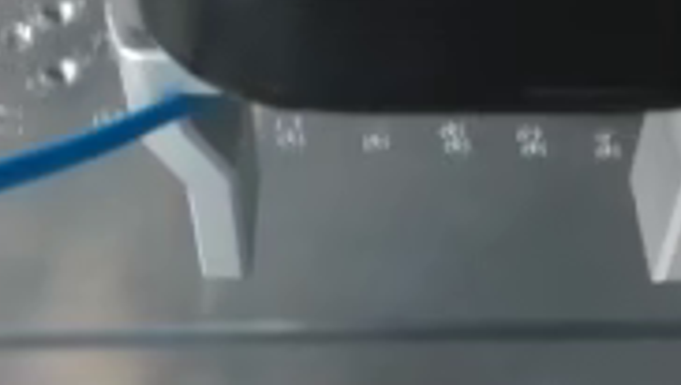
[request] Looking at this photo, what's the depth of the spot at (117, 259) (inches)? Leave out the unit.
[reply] 8.7
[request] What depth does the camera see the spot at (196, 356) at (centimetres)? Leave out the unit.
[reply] 20.9
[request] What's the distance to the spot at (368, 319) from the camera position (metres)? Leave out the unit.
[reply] 0.224
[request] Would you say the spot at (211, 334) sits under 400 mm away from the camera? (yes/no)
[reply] yes
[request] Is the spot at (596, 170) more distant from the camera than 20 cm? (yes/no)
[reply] yes
